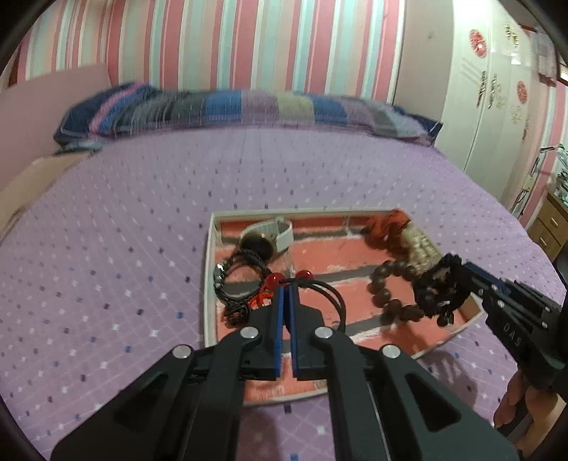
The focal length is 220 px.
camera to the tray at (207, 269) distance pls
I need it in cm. 21.9 centimeters
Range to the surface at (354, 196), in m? 0.442 meters
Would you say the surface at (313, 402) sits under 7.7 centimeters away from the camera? no
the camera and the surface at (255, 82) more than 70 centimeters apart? yes
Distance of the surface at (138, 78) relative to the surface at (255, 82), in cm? 92.6 centimeters
